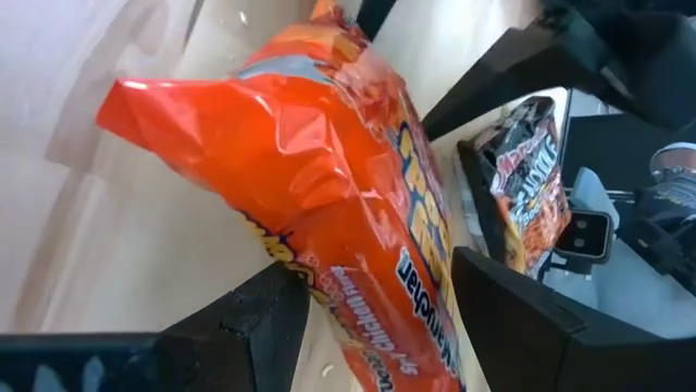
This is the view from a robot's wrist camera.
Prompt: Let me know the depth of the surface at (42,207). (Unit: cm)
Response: Roughly 9.6 centimeters

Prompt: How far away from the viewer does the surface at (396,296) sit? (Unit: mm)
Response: Roughly 85 millimeters

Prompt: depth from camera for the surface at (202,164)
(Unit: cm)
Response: Roughly 6.7 centimeters

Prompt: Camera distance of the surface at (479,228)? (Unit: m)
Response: Roughly 0.243 meters

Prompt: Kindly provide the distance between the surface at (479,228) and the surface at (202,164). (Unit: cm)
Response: Roughly 21.3 centimeters

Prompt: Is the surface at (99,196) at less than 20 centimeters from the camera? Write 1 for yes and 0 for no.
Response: 1

